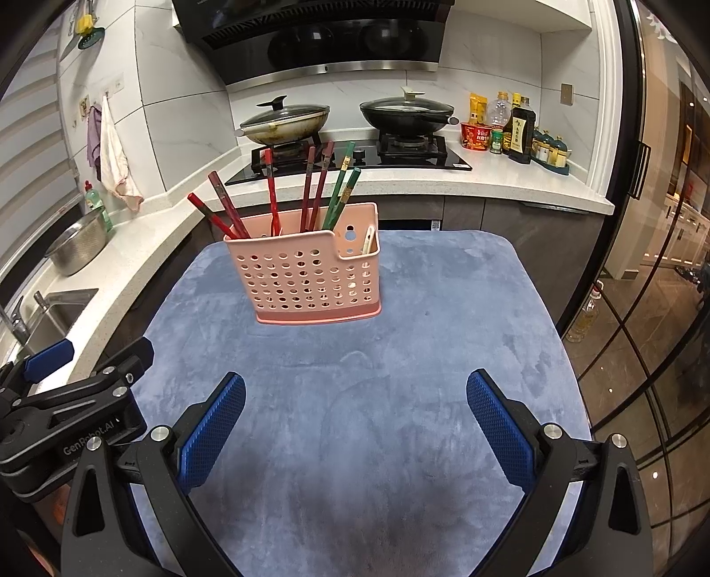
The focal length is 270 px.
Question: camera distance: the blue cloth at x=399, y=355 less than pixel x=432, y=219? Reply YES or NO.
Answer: YES

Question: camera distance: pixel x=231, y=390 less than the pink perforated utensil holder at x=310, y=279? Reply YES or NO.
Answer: YES

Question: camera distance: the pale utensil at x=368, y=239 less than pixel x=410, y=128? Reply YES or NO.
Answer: YES

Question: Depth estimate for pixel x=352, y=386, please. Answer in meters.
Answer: 0.313 meters

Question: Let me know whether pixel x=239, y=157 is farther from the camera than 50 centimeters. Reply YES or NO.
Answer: YES

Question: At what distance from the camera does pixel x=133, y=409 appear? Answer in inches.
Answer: 3.7 inches

